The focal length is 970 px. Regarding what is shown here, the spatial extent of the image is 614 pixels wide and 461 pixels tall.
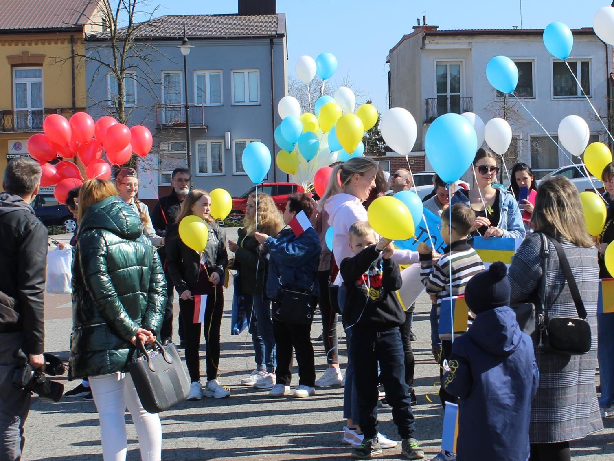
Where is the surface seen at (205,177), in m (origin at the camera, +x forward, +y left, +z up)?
(44.21, 4.50, 2.36)

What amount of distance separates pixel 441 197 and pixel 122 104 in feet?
90.9

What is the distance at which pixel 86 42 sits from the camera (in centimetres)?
4378

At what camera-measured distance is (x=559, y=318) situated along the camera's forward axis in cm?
456

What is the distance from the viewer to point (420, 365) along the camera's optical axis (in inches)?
374

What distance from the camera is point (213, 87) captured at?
145ft

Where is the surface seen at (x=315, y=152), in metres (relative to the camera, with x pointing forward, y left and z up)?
(10.31, -0.09, 0.82)

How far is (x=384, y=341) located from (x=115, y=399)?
1.69 m

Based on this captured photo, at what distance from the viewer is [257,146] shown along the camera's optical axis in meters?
9.68

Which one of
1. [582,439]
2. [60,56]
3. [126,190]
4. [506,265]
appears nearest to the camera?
[506,265]

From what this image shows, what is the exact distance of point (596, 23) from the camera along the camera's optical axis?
8.39 meters

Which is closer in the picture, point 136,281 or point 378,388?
point 136,281

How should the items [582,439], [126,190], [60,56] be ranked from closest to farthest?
1. [582,439]
2. [126,190]
3. [60,56]

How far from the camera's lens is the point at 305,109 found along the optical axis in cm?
3447

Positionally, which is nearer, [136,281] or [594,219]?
[136,281]

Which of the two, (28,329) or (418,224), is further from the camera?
(418,224)

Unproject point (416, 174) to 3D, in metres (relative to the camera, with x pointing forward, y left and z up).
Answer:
(34.20, -3.87, 1.97)

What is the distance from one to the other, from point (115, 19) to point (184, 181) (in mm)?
29499

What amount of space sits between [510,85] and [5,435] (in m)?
5.31

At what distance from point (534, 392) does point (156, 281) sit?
2238mm

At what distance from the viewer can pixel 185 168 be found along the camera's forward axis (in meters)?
9.58

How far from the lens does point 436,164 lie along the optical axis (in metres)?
6.16

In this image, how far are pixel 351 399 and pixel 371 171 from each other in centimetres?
156
